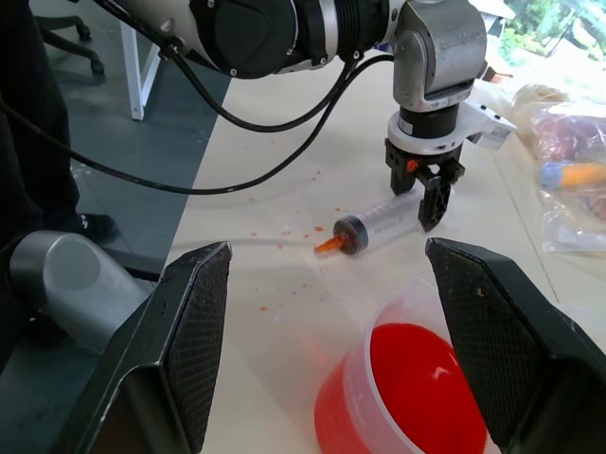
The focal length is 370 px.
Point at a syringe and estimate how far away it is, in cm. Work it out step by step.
Location: (373, 227)
Edges: (363, 212), (376, 246)
Apparent size = sqrt((376 - 363)^2 + (246 - 212)^2) = 36 px
Physical size: about 3.5 cm
Depth = focal length * physical size / apparent size = 370 * 3.5 / 36 = 36.0 cm
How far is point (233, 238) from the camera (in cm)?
32.4
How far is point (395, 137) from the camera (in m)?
0.322
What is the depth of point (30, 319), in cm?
38.7
